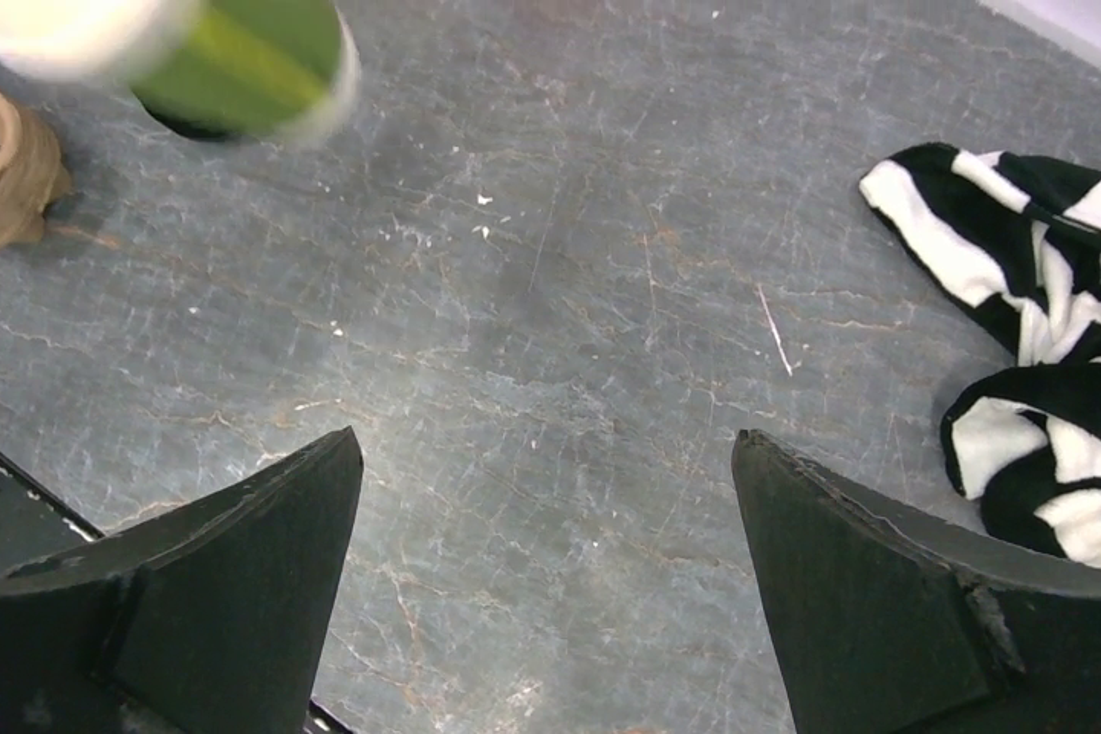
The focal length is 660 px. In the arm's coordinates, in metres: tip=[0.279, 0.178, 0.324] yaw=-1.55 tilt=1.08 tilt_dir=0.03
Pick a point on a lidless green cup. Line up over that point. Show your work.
Lidless green cup: at (237, 64)
Where the gripper would land: (558, 480)
Error right in the picture ≈ -0.104 m
Error up in the picture ≈ 0.129 m
Picture right, in the arm's axes = (cos(yaw), sin(yaw)) = (cos(-1.55), sin(-1.55)) = (0.021, -1.000)
Picture up, in the arm's axes = (-sin(yaw), cos(yaw)) = (1.000, 0.021)
Move = error right × picture right + error up × picture up = -0.104 × (0.021, -1.000) + 0.129 × (1.000, 0.021) = (0.127, 0.107) m
Goal = tip + move = (0.279, 0.178) + (0.127, 0.107) = (0.406, 0.285) m
Length of the move = √(0.127² + 0.107²) = 0.166 m
Already lined up (within 0.02 m)? 0.166 ≥ 0.02, so no
